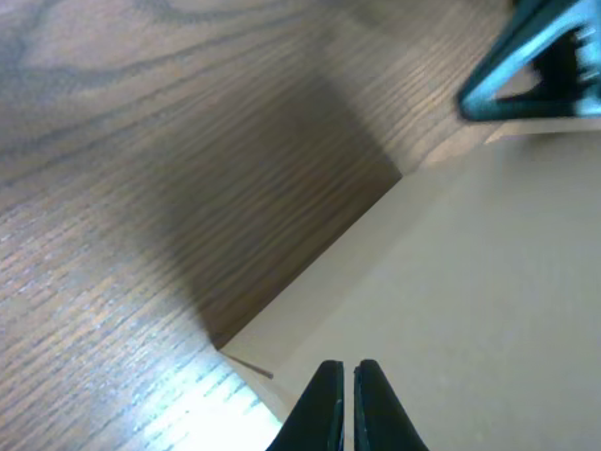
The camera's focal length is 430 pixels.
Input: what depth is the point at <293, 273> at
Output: roughly 28.8 cm
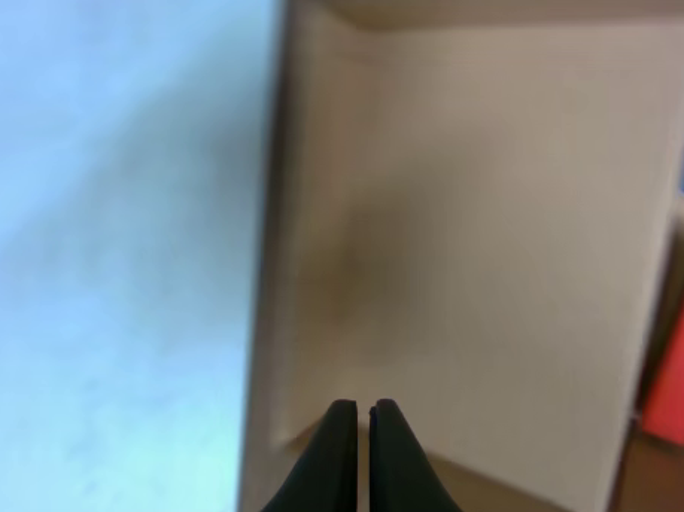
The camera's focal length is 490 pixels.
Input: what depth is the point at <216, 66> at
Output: roughly 35.7 cm
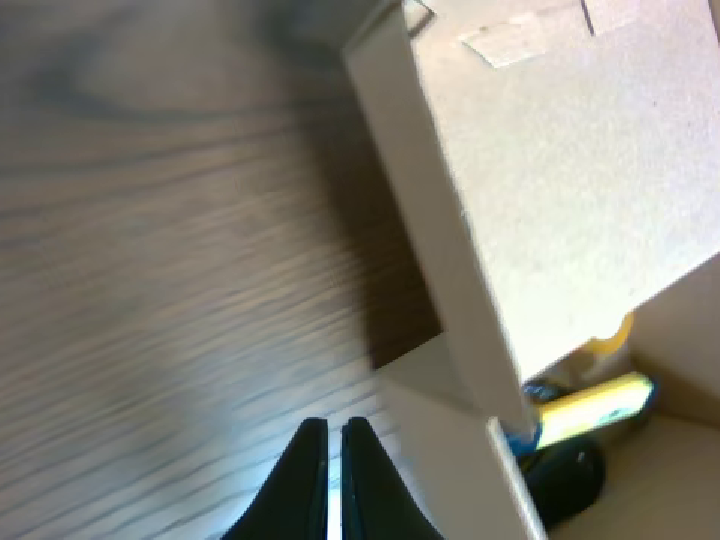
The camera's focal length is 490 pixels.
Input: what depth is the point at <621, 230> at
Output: roughly 20.9 cm
